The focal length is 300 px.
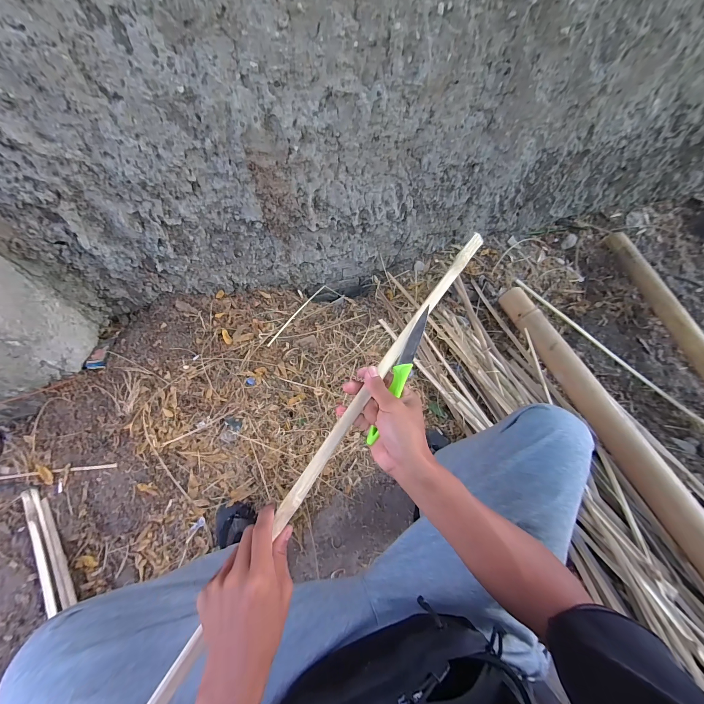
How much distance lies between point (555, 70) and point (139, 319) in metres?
1.318

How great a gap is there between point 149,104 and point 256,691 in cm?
89.7

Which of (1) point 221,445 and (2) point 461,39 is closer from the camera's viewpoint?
(2) point 461,39

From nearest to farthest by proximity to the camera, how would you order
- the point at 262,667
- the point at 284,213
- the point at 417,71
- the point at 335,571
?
the point at 262,667 → the point at 417,71 → the point at 335,571 → the point at 284,213

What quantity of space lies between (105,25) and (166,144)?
0.571 ft

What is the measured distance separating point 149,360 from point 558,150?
4.532 ft

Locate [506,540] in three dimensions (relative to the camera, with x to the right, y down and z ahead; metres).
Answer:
(0.171, 0.208, 0.329)

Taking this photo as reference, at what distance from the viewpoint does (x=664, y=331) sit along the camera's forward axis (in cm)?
98.1

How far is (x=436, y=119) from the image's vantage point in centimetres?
73.8

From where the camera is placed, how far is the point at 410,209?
0.942 m

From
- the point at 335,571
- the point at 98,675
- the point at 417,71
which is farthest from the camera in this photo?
the point at 335,571

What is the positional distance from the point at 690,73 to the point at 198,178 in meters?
1.358

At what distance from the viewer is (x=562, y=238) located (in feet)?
3.790

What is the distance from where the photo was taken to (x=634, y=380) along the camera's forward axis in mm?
927

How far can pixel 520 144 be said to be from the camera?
2.791 feet

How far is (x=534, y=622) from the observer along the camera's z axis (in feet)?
1.052

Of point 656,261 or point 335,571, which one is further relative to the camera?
point 656,261

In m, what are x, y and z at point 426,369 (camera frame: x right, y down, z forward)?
(0.236, 0.055, 0.938)

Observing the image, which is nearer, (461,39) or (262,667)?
(262,667)

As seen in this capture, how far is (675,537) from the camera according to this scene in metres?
0.687

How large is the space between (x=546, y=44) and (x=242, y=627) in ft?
3.745

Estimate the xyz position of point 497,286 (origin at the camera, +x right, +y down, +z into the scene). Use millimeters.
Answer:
(509, -228, 1043)

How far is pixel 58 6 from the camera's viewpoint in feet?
1.513
